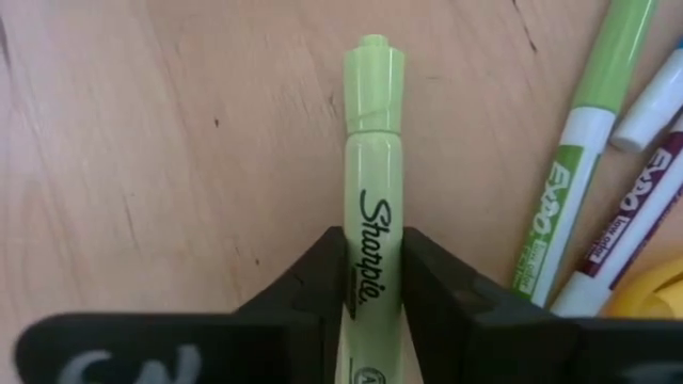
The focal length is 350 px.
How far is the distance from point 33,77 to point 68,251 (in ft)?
0.17

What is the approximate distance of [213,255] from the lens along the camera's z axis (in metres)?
0.10

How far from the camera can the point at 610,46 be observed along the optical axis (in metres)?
0.09

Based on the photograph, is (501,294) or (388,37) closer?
(501,294)

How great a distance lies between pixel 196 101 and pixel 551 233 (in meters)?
0.10

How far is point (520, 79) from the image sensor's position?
9.2 cm

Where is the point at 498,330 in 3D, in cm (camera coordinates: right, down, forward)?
(2.4, 2.1, 5.3)

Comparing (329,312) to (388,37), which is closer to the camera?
(329,312)

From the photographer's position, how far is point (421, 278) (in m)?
0.08

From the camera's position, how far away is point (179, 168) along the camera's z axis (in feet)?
0.32

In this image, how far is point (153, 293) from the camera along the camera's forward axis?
10.0cm

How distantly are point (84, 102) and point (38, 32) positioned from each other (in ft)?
0.08

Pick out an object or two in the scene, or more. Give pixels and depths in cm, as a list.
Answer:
- light-green highlighter marker (372, 139): 9.2 cm

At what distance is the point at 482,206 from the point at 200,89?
85mm

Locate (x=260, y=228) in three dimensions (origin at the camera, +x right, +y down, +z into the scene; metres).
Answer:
(-0.023, 0.011, 0.097)

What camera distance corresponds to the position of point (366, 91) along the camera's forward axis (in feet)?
0.30

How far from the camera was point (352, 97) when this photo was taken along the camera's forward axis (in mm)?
93
